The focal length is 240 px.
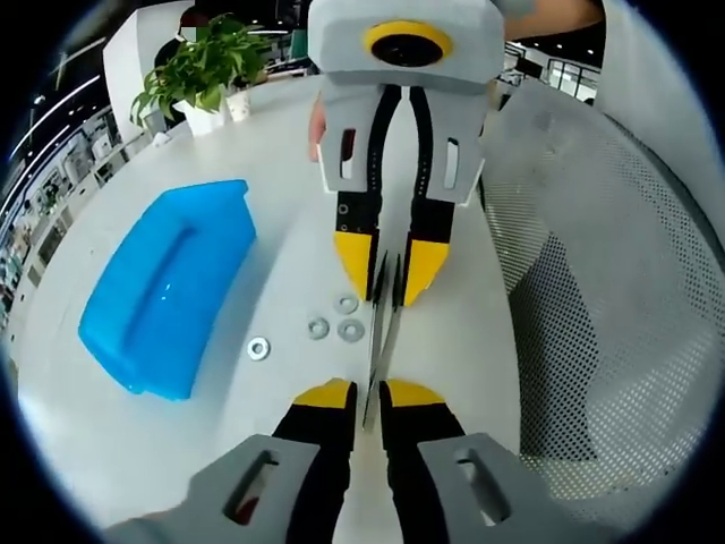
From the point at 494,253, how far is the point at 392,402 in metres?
0.155

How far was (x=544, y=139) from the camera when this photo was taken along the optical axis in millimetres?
182

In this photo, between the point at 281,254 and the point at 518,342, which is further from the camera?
the point at 281,254

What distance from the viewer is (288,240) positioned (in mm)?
192

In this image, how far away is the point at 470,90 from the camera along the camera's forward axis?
0.080 metres

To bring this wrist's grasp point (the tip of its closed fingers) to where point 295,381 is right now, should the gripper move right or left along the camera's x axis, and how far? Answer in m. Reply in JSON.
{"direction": "left", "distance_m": 0.045}

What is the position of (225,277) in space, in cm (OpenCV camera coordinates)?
(-10.5, 0.2, 15.7)

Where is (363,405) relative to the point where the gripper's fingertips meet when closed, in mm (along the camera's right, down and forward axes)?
(-6, 13, 2)

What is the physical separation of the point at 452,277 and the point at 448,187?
78mm

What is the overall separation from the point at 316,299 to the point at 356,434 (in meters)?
0.090

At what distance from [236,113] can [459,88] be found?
0.652 meters

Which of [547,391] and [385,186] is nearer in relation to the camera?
[547,391]

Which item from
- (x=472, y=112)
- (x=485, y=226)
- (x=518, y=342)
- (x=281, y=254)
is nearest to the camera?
(x=472, y=112)

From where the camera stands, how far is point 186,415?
102 millimetres

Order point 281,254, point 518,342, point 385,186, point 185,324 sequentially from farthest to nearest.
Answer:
point 385,186, point 281,254, point 518,342, point 185,324

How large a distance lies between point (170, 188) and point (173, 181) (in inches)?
0.98

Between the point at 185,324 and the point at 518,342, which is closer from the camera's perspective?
the point at 185,324

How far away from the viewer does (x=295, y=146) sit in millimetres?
317

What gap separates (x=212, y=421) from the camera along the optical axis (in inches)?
4.08

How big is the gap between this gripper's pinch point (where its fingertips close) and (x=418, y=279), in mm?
63

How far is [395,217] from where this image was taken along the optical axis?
0.209 m

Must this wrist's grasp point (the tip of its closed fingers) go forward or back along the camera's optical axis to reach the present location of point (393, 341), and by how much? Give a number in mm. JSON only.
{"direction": "forward", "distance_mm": 25}

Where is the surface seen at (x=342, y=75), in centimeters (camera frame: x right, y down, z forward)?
(-1.1, -9.2, 8.2)

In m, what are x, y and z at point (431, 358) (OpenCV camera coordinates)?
(0.038, 0.050, 0.133)

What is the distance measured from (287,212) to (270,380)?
154 mm

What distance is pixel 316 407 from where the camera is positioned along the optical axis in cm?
8.0

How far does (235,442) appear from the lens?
9.8 cm
